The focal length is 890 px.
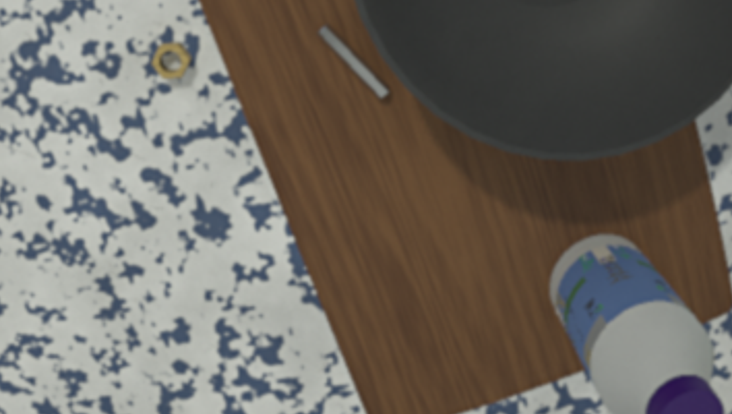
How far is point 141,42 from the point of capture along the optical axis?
416mm

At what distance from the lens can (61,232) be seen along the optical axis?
1.465 ft

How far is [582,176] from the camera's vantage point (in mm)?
445

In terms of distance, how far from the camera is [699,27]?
0.387 m

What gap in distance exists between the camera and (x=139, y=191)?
0.440 m

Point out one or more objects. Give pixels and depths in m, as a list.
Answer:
- bottle [637, 342]: 0.360 m
- nut [164, 69]: 0.414 m

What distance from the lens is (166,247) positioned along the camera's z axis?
0.451 meters
